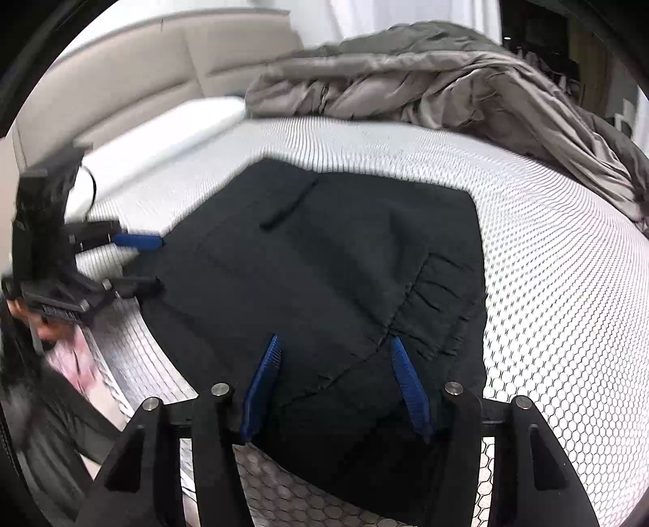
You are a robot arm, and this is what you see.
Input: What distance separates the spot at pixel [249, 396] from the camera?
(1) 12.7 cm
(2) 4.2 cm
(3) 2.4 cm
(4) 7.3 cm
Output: 4
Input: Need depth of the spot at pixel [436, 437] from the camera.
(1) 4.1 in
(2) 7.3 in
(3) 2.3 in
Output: 3
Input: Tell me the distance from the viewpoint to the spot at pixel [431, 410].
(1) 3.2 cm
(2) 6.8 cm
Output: 2
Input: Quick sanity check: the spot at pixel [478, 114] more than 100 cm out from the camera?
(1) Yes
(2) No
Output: 2
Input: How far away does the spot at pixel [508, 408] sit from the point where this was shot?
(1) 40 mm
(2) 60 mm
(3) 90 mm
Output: 2
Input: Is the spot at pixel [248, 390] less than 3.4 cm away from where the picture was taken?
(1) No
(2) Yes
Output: 1
